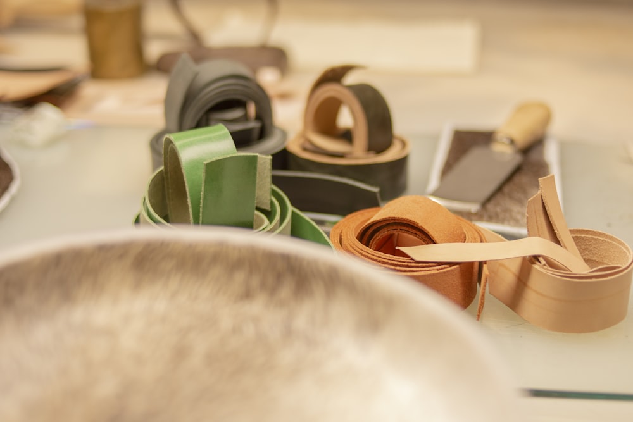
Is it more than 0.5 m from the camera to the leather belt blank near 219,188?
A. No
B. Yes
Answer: B. Yes
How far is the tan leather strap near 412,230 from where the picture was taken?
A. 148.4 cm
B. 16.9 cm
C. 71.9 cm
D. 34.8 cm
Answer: C. 71.9 cm
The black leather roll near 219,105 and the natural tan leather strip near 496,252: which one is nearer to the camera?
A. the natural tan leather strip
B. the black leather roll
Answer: A. the natural tan leather strip
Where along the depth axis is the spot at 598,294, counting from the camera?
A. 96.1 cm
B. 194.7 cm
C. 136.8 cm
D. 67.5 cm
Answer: D. 67.5 cm
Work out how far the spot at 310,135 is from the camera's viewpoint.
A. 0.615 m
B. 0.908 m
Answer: B. 0.908 m
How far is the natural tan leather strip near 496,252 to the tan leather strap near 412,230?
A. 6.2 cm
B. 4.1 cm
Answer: A. 6.2 cm
